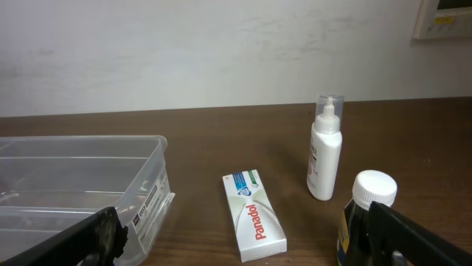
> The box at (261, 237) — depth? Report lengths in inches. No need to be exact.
~10 inches.
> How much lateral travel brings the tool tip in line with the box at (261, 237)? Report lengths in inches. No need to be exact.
Right: 1 inch.
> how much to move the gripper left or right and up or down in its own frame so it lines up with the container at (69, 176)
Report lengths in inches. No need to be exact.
Shift 10 inches left and 6 inches down.
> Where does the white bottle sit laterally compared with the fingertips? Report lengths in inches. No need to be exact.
Right: 4 inches.
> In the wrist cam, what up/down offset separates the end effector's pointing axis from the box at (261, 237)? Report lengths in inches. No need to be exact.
Down: 5 inches.
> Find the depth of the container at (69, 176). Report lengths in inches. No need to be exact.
~14 inches.
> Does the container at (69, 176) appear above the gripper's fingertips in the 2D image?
Yes.
